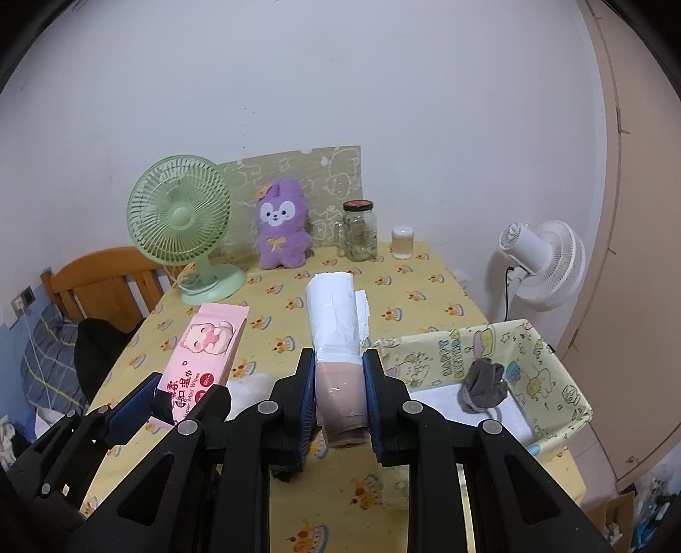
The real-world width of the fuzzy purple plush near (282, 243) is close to 121 mm.
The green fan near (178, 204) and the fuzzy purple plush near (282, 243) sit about 274 mm from each other.
